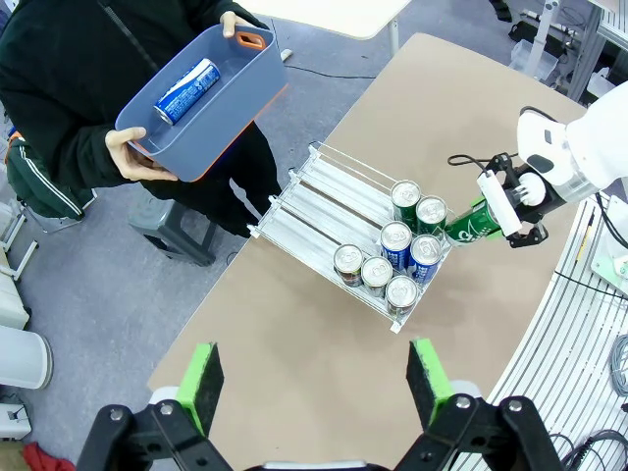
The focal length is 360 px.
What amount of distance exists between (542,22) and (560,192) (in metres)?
1.489

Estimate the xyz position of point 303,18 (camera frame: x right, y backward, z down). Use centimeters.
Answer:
(-3.9, -101.8, -73.1)

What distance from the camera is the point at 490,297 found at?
2.043 ft

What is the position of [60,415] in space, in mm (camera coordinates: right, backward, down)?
(-1624, -1616, 1131)

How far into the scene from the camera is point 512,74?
0.780m

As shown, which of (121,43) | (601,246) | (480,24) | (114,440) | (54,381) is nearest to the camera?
(114,440)

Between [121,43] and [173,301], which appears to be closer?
[121,43]

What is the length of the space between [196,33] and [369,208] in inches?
21.44

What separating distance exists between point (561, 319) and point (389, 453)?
0.509 m

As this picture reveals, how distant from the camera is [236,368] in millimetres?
679

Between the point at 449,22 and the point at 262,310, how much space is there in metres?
2.488

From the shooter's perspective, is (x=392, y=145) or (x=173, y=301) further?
(x=173, y=301)

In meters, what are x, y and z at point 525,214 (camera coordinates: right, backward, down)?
(0.273, -0.403, -0.031)

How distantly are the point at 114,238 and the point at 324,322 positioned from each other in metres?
1.827

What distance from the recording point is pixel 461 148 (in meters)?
0.738

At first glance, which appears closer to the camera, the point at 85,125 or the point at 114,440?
the point at 114,440

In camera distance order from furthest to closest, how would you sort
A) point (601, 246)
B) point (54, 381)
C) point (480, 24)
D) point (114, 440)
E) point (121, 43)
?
point (480, 24), point (54, 381), point (601, 246), point (121, 43), point (114, 440)

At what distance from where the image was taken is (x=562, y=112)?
28.16 inches

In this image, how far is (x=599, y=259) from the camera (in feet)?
2.251

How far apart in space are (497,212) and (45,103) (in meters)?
0.757

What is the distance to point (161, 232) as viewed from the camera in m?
1.447

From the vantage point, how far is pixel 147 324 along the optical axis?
1.730m

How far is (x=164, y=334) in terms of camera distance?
169.4 centimetres
